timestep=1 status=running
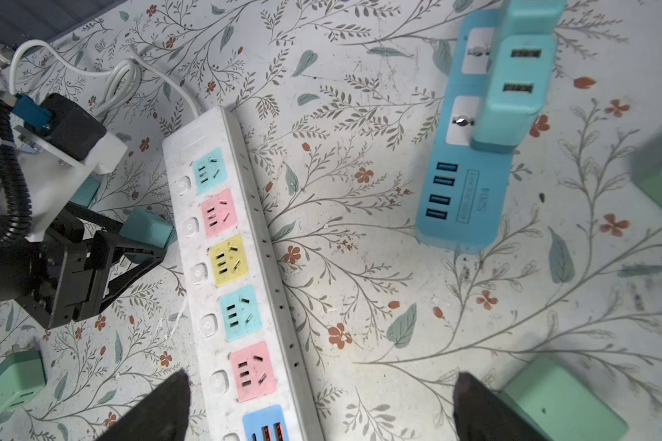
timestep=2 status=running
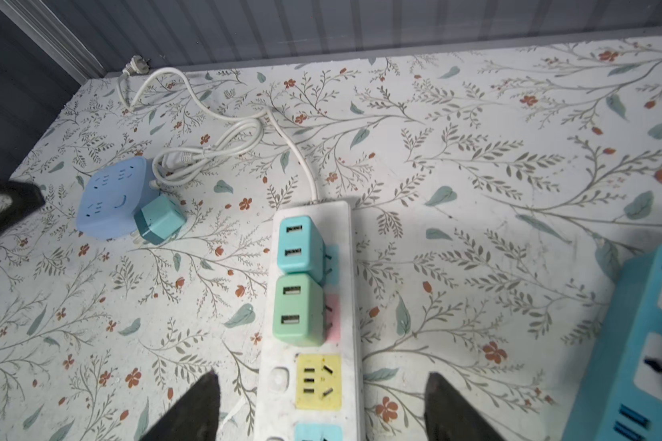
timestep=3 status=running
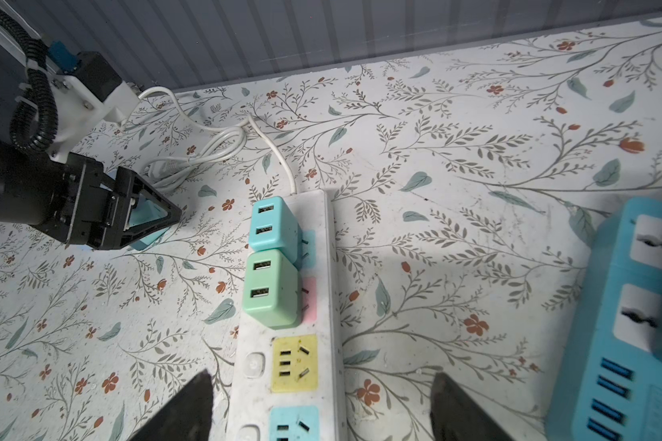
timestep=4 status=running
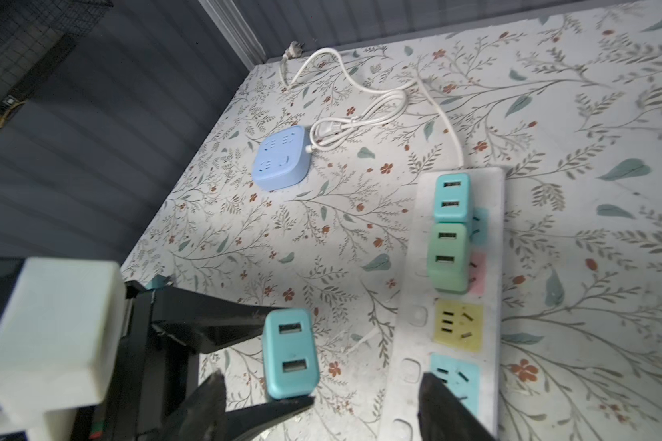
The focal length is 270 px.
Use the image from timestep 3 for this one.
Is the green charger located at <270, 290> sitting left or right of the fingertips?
Left.

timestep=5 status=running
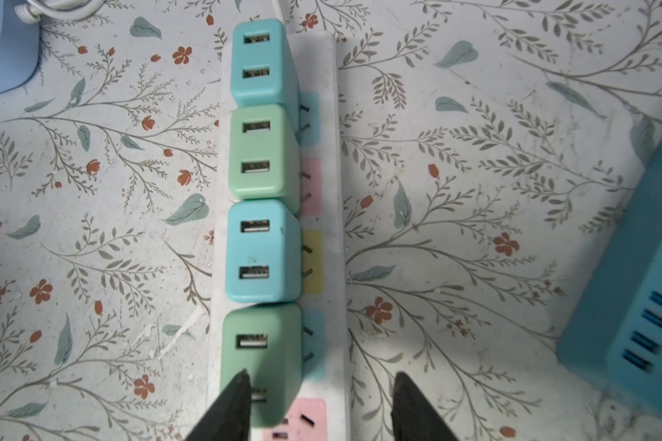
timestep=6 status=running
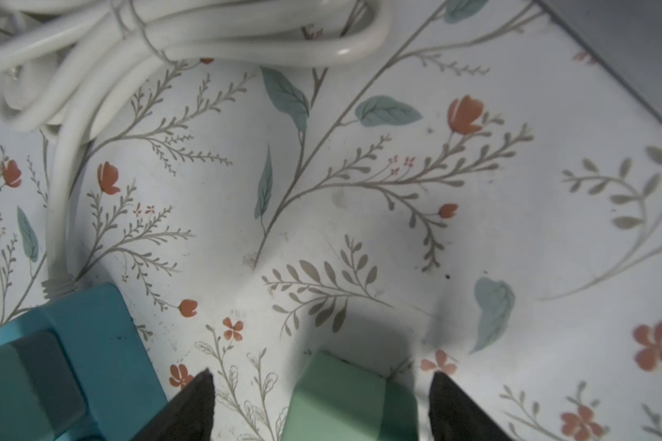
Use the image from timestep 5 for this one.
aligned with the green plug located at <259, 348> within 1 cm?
No.

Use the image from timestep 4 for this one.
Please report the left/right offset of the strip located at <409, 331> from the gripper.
Right by 7.7 cm.

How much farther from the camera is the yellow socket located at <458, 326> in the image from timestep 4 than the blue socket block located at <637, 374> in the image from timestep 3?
7.6 cm.

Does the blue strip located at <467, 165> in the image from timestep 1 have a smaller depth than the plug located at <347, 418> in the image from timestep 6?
No.

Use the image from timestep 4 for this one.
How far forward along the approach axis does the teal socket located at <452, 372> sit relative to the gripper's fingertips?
7.5 cm.

